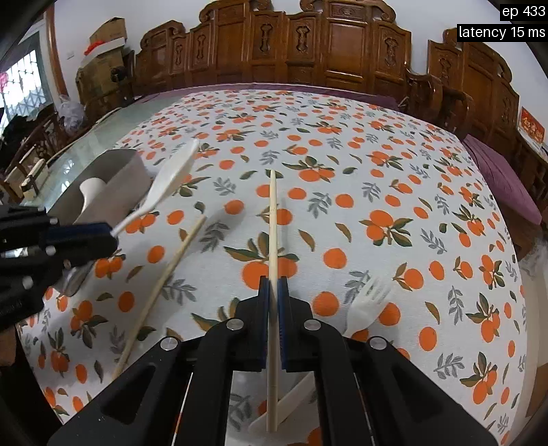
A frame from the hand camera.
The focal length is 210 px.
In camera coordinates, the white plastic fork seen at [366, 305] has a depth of 148 mm.
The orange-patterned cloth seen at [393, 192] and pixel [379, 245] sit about 89 mm from each other.
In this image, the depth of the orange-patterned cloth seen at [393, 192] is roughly 226 mm.
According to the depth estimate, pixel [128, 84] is 1195 mm from the camera.
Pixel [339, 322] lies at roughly 142 mm from the camera.
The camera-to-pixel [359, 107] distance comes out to 419 mm.
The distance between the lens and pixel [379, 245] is 183 mm.
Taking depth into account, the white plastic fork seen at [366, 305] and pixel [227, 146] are 285 mm apart.
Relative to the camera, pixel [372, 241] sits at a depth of 186 mm.
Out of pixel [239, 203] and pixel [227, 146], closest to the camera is pixel [239, 203].
